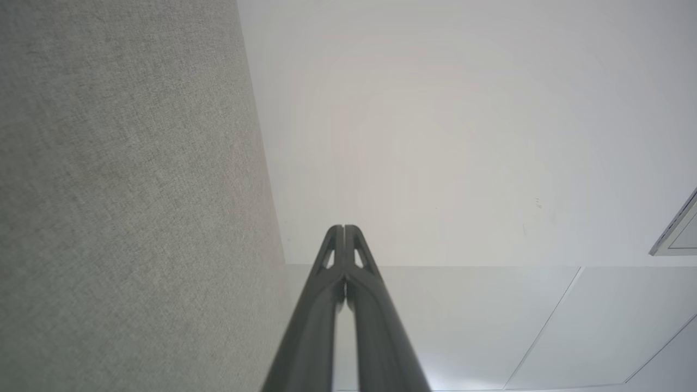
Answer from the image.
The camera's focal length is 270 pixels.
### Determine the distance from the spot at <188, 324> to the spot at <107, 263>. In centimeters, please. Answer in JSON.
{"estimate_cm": 9.0}

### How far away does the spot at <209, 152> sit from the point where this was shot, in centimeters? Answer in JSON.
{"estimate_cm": 23.9}

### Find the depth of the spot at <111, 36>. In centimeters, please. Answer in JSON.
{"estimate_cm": 14.3}

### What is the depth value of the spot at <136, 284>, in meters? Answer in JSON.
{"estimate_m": 0.159}

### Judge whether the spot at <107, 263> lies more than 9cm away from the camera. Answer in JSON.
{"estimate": true}

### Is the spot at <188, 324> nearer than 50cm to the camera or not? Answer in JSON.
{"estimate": true}

